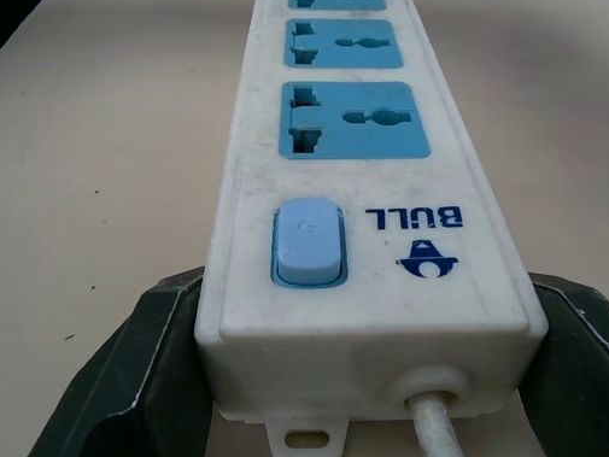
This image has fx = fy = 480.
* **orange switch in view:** No.
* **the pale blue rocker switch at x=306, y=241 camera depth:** 7.6 centimetres.
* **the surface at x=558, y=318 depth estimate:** 7.1 centimetres.
